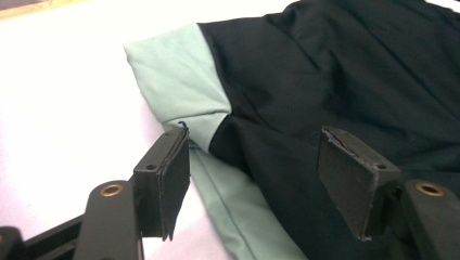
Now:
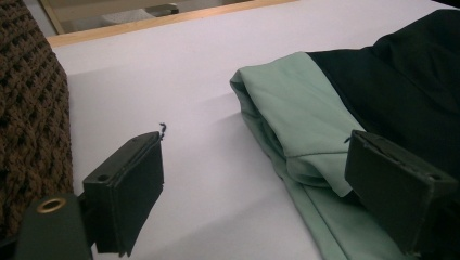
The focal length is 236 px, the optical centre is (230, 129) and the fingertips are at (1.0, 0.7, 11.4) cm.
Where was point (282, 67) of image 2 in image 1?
[165, 39]
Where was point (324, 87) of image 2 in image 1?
[201, 56]
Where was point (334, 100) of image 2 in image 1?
[204, 67]
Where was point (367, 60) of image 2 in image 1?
[262, 28]
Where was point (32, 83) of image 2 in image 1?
out of view
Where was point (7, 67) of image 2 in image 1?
out of view
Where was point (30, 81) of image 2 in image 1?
out of view
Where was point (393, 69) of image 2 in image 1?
[286, 36]
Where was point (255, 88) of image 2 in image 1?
[134, 61]
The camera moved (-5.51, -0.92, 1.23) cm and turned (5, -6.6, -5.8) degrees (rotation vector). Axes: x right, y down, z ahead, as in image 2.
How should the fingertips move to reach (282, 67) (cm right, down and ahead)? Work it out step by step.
Match in image 1: (165, 39)
Lens distortion: small
Corrected for the turn = (165, 39) rotated by (-5, 6.6, 5.8) degrees = (203, 59)
Shift in x = 203 - 282 = -79 px
Pixels from centre = 203 - 230 = -27 px
Depth = (focal length * move right - pixels from centre * move ahead) / shift = (236 * (-5.51) - (-27) * 1.23) / (-79) = (-1300.36 - (-33.21)) / (-79) = -1267.15 / (-79) = 16.0 cm
Right of the camera = (x - centre x) * depth / focal length = (282 - 230) * 16.0 / 236 = 3.5 cm
Down from the camera = (y - centre y) * depth / focal length = (67 - 129) * 16.0 / 236 = -4.2 cm
Offset = (right, down, depth) - fingertips = (3.5, -4.2, 16.0) - (1.0, 0.7, 11.4) = (2.5, -4.9, 4.6) cm
Would closing now pinch that exact spot? no
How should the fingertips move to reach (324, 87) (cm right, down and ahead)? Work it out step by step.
Match in image 1: (201, 56)
Lens distortion: small
Corrected for the turn = (201, 56) rotated by (-5, 6.6, 5.8) degrees = (235, 77)
Shift in x = 235 - 324 = -89 px
Pixels from centre = 235 - 230 = 5 px
Depth = (focal length * move right - pixels from centre * move ahead) / shift = (236 * (-5.51) - 5 * 1.23) / (-89) = (-1300.36 - 6.15) / (-89) = -1306.51 / (-89) = 14.7 cm
Right of the camera = (x - centre x) * depth / focal length = (324 - 230) * 14.7 / 236 = 5.9 cm
Down from the camera = (y - centre y) * depth / focal length = (87 - 129) * 14.7 / 236 = -2.6 cm
Offset = (right, down, depth) - fingertips = (5.9, -2.6, 14.7) - (1.0, 0.7, 11.4) = (4.9, -3.3, 3.3) cm
Would closing now pinch that exact spot? no
